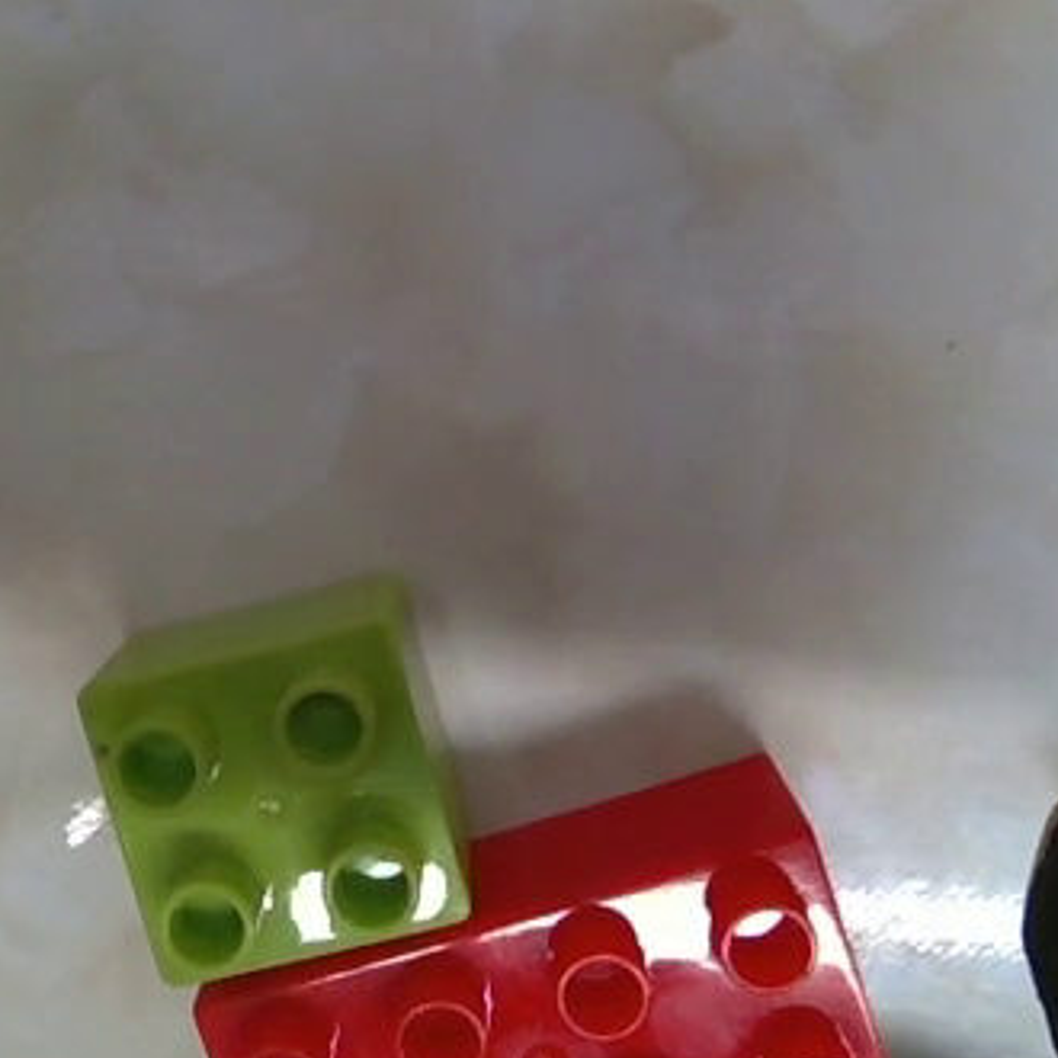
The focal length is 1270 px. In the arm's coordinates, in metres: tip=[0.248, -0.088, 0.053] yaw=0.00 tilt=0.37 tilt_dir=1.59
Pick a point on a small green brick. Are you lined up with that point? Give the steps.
Small green brick: pixel (277, 774)
Where the gripper would land: (421, 727)
Offset right in the image ≈ -0.014 m
Offset up in the image ≈ -0.005 m
Image right, in the arm's axes = (cos(yaw), sin(yaw)) = (cos(0.00), sin(0.00)) = (1.000, 0.000)
Image up, in the arm's axes = (-sin(yaw), cos(yaw)) = (0.000, 1.000)
Move = offset right × image right + offset up × image up = -0.014 × (1.000, 0.000) + (-0.005) × (0.000, 1.000) = (-0.014, -0.005) m
Goal = tip + move = (0.248, -0.088) + (-0.014, -0.005) = (0.234, -0.093) m
Distance to move = √((-0.014)² + (-0.005)²) = 0.015 m
Lined up (within 0.02 m)? 0.015 < 0.02, so yes
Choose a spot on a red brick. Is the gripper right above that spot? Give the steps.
Red brick: pixel (546, 992)
Where the gripper would land: (421, 727)
Offset right in the image ≈ 0.013 m
Offset up in the image ≈ -0.029 m
Image right, in the arm's axes = (cos(yaw), sin(yaw)) = (cos(0.00), sin(0.00)) = (1.000, 0.000)
Image up, in the arm's axes = (-sin(yaw), cos(yaw)) = (0.000, 1.000)
Move = offset right × image right + offset up × image up = 0.013 × (1.000, 0.000) + (-0.029) × (0.000, 1.000) = (0.013, -0.029) m
Goal = tip + move = (0.248, -0.088) + (0.013, -0.029) = (0.261, -0.117) m
Distance to move = √(0.013² + (-0.029)²) = 0.032 m
Lined up (within 0.02 m)? 0.032 ≥ 0.02, so no
